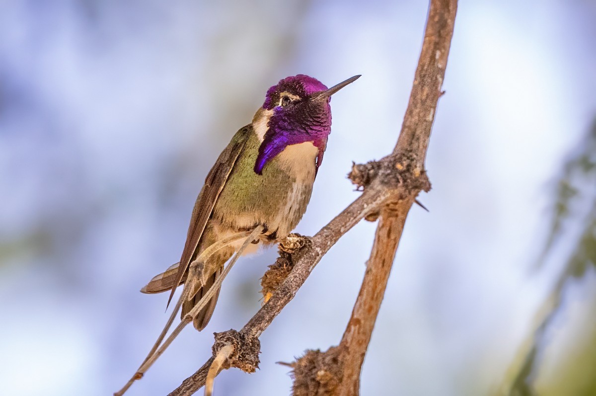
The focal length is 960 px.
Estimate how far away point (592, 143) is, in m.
0.268
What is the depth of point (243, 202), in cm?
25.0
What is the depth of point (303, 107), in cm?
24.5
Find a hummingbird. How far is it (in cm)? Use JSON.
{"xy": [255, 185], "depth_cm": 24.9}
